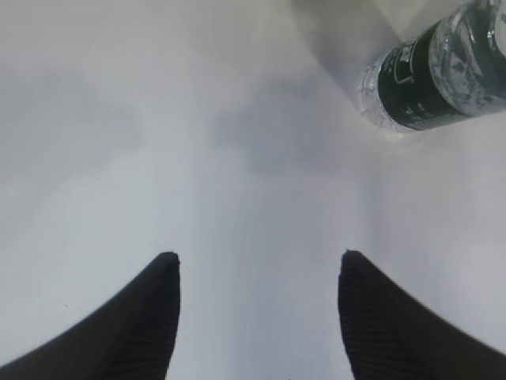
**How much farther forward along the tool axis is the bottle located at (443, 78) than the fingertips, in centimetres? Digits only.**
9.3

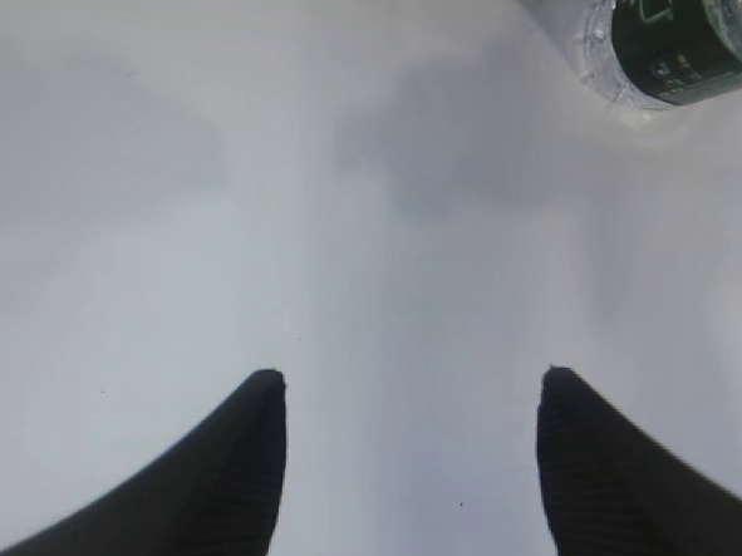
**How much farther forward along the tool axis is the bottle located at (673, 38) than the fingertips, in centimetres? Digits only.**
11.1

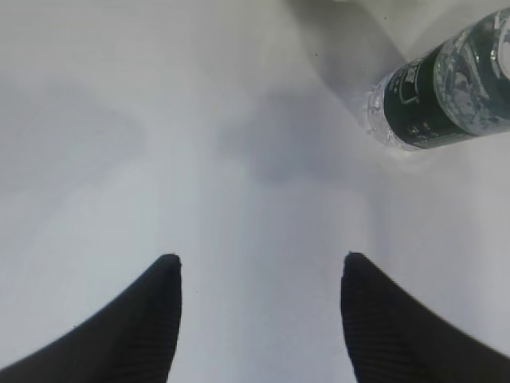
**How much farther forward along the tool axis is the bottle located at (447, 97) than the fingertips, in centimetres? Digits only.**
9.5

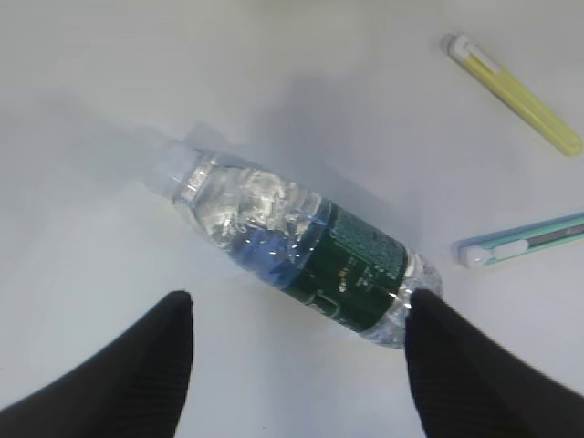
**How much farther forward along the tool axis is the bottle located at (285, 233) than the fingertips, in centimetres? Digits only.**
11.8

